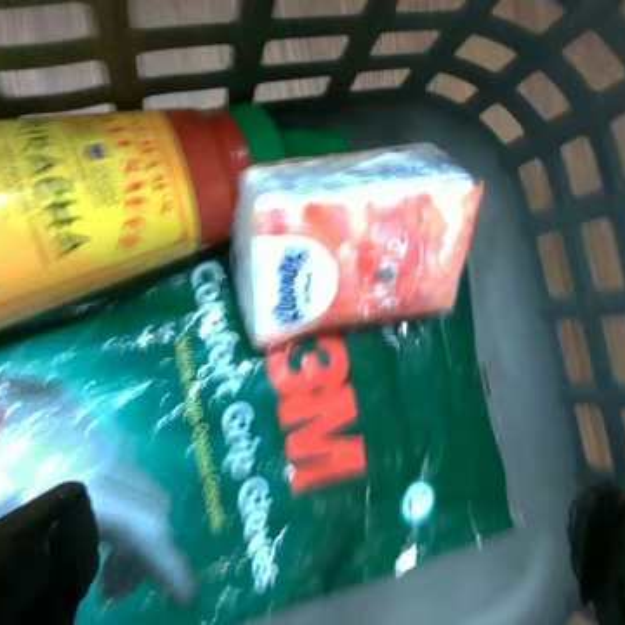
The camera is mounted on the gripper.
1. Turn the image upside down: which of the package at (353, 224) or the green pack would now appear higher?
The green pack
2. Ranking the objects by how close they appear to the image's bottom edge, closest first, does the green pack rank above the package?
Yes
